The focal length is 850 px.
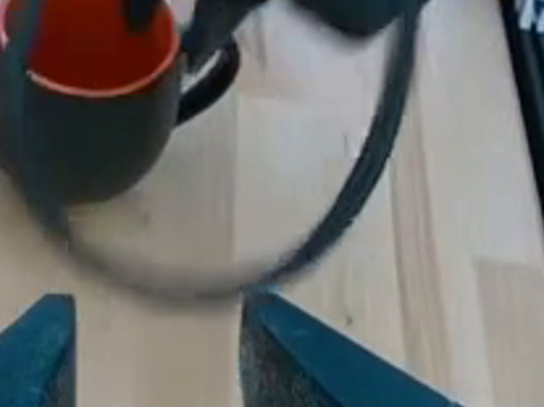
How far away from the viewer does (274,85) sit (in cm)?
54.8

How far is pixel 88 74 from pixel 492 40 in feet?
1.083

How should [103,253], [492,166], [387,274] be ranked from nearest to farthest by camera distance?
[103,253]
[387,274]
[492,166]

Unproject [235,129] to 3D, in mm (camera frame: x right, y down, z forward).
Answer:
(-24, -44, 521)

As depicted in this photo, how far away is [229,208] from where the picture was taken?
1.606 ft

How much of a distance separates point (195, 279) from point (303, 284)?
0.060 metres

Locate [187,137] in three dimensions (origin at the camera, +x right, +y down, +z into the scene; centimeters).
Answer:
(-5.1, -3.9, 50.6)

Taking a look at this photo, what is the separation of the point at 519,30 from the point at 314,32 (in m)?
0.152

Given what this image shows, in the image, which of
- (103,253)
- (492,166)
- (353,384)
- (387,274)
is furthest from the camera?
(492,166)

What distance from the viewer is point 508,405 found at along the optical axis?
0.480m

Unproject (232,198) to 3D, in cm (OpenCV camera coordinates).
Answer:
(-2.4, -0.3, 49.3)

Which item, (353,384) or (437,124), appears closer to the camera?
(353,384)

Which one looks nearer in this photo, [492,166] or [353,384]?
[353,384]

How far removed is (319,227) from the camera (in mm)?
497

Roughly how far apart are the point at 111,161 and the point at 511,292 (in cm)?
24.9

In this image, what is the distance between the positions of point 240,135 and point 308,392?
1.443 ft

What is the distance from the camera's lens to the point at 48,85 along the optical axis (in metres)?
0.349

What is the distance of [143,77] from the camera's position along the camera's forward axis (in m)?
0.394

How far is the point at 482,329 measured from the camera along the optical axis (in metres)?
0.500

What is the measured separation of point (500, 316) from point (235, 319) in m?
0.151

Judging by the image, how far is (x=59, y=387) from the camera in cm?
8.0

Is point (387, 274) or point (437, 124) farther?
point (437, 124)

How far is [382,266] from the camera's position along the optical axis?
50.1cm
